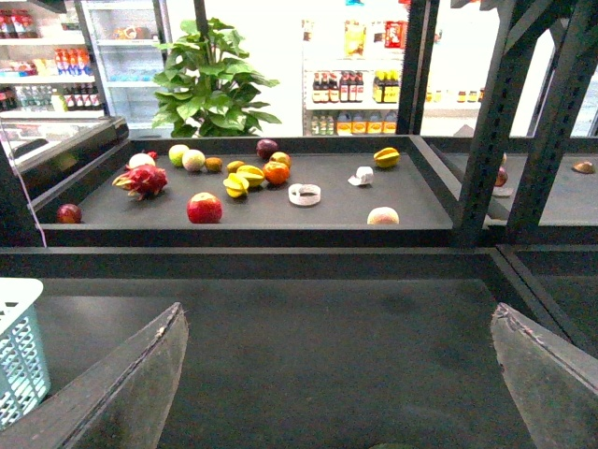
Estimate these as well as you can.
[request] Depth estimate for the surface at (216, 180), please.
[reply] 126.3cm
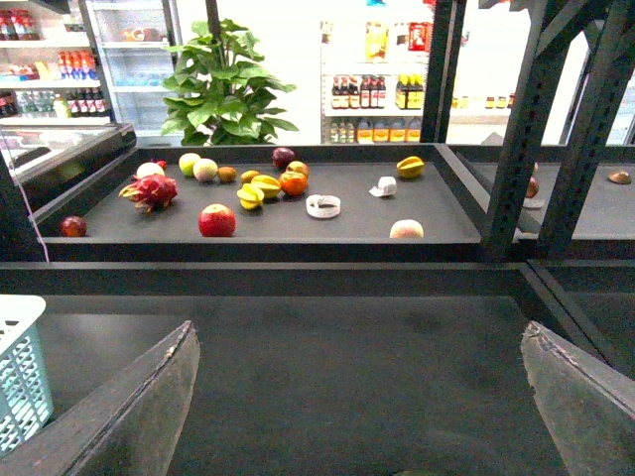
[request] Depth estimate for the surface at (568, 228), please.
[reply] 77.9cm
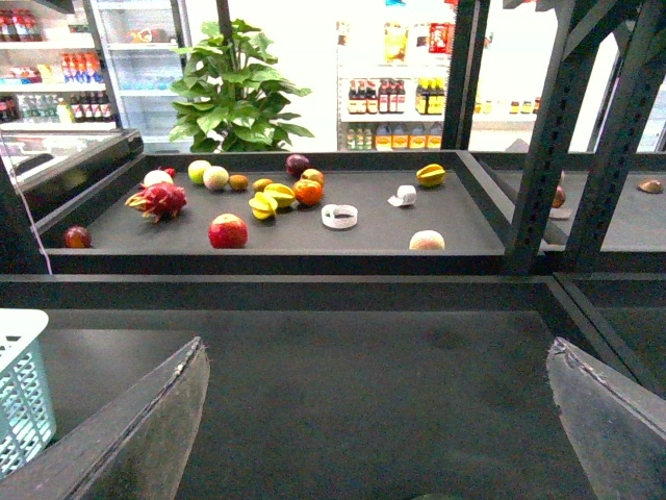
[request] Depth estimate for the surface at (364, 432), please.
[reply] 58.1cm
